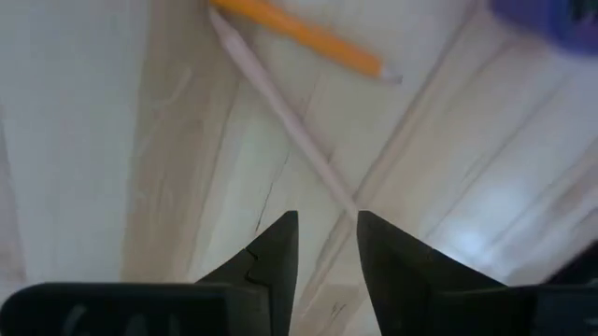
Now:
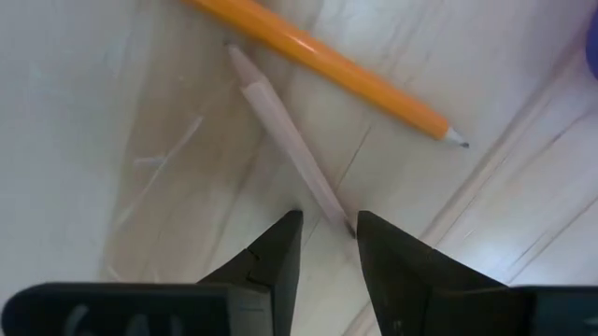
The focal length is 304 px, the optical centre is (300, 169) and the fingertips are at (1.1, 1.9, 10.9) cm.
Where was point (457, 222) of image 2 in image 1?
[401, 151]
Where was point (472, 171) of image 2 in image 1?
[408, 102]
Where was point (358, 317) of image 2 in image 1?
[333, 229]
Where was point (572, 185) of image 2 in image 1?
[494, 114]
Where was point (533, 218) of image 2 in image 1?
[467, 148]
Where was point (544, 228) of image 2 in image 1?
[475, 157]
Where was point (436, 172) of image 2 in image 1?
[380, 105]
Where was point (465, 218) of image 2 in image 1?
[408, 149]
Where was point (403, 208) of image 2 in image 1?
[357, 139]
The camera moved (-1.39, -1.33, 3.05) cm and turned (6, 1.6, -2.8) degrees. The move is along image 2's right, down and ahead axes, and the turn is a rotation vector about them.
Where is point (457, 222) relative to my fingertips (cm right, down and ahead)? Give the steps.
Match in image 1: (401, 151)
Lens distortion: small
Without the rotation = (401, 151) rotated by (-6, -1.6, 2.8) degrees = (392, 188)
Disparity in x = 392 - 457 = -65 px
Pixels from centre = 392 - 300 = 92 px
Depth = (focal length · move right - pixels from centre · move ahead) / disparity = (304 · (-1.39) - 92 · 3.05) / (-65) = (-422.56 - 280.6) / (-65) = -703.16 / (-65) = 10.8 cm
Right of the camera = (x - centre x) · depth / focal length = (457 - 300) · 10.8 / 304 = 5.6 cm
Down from the camera = (y - centre y) · depth / focal length = (222 - 169) · 10.8 / 304 = 1.9 cm
Offset = (right, down, depth) - fingertips = (5.6, 1.9, 10.8) - (1.1, 1.9, 10.9) = (4.5, 0.0, -0.1) cm
If I closed now, would that point be between the fingertips? maybe
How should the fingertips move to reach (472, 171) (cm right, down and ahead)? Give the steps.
Match in image 1: (408, 102)
Lens distortion: small
Without the rotation = (408, 102) rotated by (-6, -1.6, 2.8) degrees = (399, 140)
Disparity in x = 399 - 472 = -73 px
Pixels from centre = 399 - 300 = 99 px
Depth = (focal length · move right - pixels from centre · move ahead) / disparity = (304 · (-1.39) - 99 · 3.05) / (-73) = (-422.56 - 301.95) / (-73) = -724.51 / (-73) = 9.9 cm
Right of the camera = (x - centre x) · depth / focal length = (472 - 300) · 9.9 / 304 = 5.6 cm
Down from the camera = (y - centre y) · depth / focal length = (171 - 169) · 9.9 / 304 = 0.1 cm
Offset = (right, down, depth) - fingertips = (5.6, 0.1, 9.9) - (1.1, 1.9, 10.9) = (4.5, -1.8, -1.0) cm
If I closed now, would that point be between the fingertips? no
